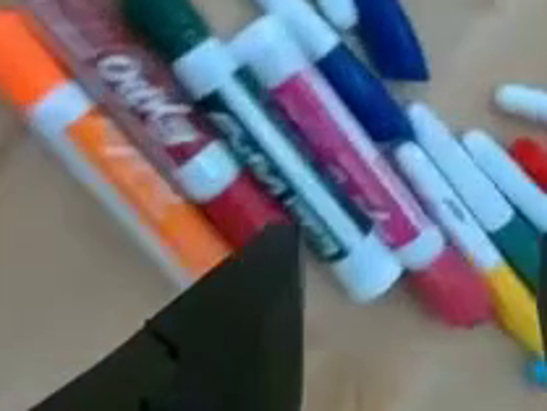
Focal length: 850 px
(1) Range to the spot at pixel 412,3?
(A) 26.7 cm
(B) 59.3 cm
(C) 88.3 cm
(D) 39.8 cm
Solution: A
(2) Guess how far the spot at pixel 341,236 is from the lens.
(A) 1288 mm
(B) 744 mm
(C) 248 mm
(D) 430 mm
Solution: C
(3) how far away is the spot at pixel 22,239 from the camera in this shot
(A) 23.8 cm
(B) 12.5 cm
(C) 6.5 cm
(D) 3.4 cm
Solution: A
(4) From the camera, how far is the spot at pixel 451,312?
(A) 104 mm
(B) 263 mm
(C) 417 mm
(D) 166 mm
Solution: B
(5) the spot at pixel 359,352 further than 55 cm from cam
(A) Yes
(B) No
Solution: B
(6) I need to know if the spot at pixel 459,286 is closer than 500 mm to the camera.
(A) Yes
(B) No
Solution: A
